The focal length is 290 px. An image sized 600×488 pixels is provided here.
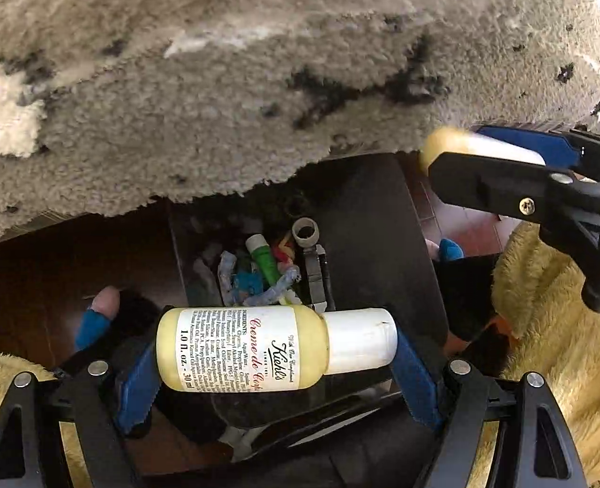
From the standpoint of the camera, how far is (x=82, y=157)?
9.4cm

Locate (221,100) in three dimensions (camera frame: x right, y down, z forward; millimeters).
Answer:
(-29, -55, 99)

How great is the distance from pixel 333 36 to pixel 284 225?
311 millimetres

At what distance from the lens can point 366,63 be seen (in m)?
0.11

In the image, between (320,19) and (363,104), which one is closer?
(320,19)

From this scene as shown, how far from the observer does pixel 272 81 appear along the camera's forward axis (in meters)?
0.10

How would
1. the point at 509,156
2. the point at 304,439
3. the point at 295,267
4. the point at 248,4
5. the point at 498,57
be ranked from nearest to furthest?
the point at 248,4
the point at 509,156
the point at 498,57
the point at 304,439
the point at 295,267

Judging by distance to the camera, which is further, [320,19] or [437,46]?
[437,46]

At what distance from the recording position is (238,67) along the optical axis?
0.288 ft

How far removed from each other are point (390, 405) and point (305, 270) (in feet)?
0.69

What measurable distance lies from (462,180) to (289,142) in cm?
8.9

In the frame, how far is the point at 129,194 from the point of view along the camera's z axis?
0.13 meters

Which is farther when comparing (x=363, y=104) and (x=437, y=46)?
(x=363, y=104)

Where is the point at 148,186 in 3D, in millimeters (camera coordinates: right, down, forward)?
(-76, -29, 131)

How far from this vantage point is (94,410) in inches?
1.94

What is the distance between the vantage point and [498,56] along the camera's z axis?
0.366 feet

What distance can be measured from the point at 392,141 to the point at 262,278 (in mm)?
255

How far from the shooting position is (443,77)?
0.398 ft

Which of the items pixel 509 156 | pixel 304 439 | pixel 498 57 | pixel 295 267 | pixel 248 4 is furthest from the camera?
pixel 295 267

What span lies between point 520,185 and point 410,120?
0.303ft

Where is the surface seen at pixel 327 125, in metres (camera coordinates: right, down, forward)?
(0.015, -0.063, 0.146)

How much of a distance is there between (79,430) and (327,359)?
3.00 inches

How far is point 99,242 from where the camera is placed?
38.4 centimetres
